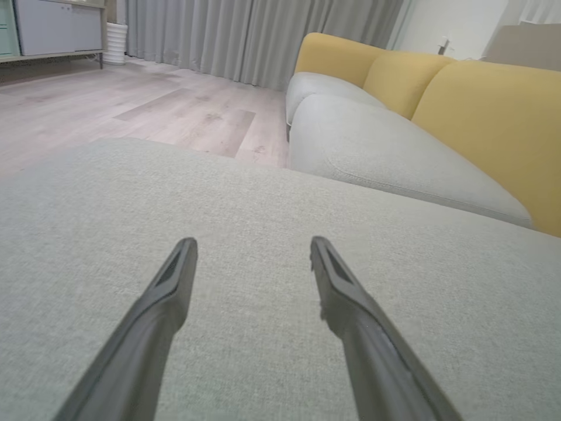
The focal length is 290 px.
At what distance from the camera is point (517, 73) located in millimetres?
1006

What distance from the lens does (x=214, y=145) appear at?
1.522 meters

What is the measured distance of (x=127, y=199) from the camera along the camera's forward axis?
29.2 centimetres

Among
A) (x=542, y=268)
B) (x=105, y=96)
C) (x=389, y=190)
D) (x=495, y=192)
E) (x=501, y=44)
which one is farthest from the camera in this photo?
(x=105, y=96)

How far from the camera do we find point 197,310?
0.662ft

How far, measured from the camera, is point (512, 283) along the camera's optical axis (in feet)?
1.062

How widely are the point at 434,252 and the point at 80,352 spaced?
349 millimetres

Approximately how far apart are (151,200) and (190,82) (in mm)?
2990

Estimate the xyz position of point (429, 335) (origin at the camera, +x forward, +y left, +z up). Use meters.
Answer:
(0.235, -0.120, -0.102)

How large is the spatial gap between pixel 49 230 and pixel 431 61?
6.270ft

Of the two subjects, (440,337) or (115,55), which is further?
(115,55)

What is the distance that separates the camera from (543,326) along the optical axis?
0.278 meters

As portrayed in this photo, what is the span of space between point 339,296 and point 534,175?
98.9 centimetres

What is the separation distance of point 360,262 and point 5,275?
30.1cm

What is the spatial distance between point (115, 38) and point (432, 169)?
3.162 m

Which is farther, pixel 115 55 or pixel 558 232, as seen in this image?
pixel 115 55

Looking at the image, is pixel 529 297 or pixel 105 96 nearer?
pixel 529 297

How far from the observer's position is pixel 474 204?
682mm

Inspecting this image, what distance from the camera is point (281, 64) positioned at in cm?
346.1

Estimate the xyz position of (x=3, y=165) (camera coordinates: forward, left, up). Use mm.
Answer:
(903, 989, 164)

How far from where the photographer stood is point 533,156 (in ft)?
2.698

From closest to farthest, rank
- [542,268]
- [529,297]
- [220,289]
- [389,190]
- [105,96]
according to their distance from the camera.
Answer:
[220,289], [529,297], [542,268], [389,190], [105,96]

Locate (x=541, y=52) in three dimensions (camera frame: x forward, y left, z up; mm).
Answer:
(1274, -1109, 671)
